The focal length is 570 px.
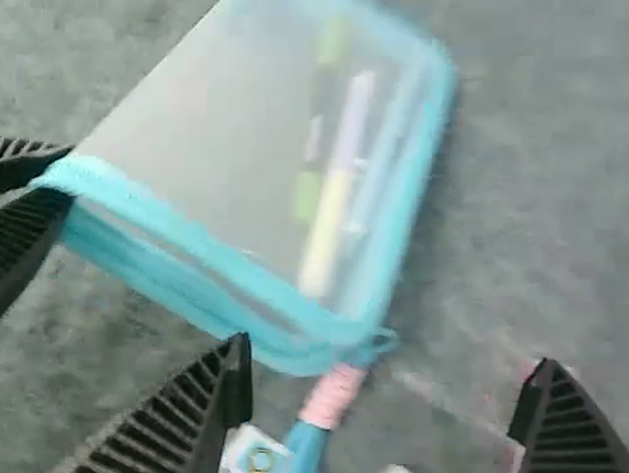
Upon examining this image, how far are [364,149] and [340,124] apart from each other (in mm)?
20

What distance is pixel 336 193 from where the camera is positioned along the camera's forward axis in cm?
29.7

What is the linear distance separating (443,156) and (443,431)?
14.6 cm

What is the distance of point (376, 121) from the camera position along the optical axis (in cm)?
31.9

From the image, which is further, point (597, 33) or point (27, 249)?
point (597, 33)

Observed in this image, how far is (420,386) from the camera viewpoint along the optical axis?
26.1 centimetres

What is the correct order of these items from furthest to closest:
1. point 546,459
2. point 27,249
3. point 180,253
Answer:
point 180,253
point 27,249
point 546,459

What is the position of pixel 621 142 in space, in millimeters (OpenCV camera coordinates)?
(171, -52, 328)

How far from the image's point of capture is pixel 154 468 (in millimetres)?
89

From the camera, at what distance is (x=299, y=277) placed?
27.1 cm

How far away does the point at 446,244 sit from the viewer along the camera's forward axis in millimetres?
294

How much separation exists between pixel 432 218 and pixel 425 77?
0.289ft

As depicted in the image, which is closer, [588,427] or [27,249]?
[588,427]

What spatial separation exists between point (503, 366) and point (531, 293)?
41mm

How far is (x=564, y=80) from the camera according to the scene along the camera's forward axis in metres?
0.344

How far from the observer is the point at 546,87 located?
342 millimetres

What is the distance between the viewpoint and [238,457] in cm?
24.1

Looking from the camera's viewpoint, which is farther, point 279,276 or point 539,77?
point 539,77

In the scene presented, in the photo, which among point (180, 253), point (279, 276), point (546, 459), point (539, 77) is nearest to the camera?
point (546, 459)

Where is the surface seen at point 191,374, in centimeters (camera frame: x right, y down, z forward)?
(-2.5, 2.8, 11.5)

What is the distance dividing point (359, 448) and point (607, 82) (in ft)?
0.842

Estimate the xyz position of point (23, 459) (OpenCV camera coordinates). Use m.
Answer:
(-0.123, 0.094, 0.237)

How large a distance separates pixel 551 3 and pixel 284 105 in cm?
18.8
